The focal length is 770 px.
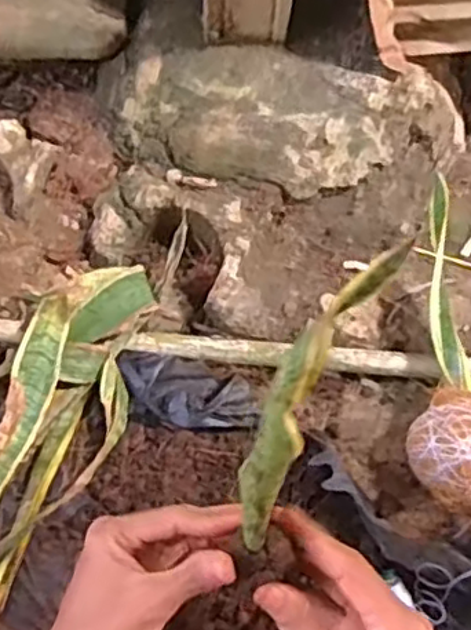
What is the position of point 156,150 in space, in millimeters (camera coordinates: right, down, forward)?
(-77, -158, 745)

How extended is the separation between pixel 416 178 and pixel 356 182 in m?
0.08

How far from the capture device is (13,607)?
619mm

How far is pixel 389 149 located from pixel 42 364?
0.39m

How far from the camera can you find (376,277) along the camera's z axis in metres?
0.28

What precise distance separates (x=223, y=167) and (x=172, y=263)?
0.11 metres

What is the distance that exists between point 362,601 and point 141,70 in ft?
1.82

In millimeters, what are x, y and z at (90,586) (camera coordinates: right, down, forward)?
(-78, 144, 399)

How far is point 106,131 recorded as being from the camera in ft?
2.50

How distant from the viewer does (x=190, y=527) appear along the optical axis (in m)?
0.40

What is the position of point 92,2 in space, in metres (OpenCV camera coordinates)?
(-0.141, -0.306, 0.760)

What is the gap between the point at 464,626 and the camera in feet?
2.04

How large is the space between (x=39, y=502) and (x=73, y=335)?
0.491ft

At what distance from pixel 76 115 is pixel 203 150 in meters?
0.14

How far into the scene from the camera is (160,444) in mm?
675

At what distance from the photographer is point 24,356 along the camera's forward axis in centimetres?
66.7

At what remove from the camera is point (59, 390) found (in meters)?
0.68

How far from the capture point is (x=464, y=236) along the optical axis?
2.691ft
